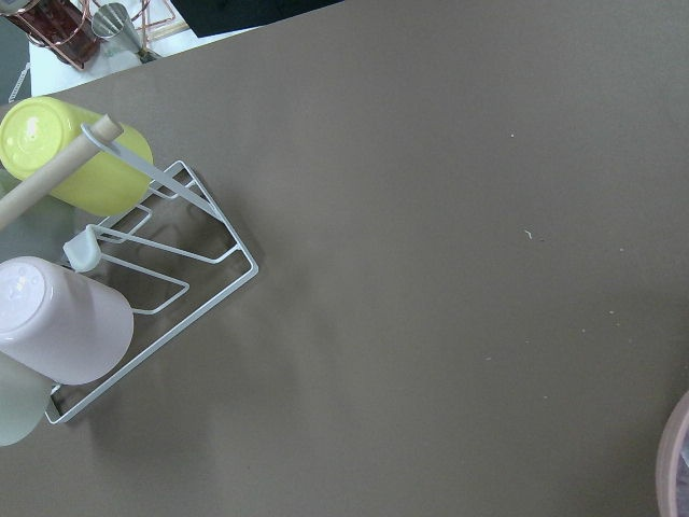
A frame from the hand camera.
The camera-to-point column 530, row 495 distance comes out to 14.5in.
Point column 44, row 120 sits 12.3in from the camera.
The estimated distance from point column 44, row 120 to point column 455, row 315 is 12.6in.
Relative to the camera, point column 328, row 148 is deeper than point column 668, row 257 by 2.8in.
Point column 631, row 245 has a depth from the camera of 15.3in.
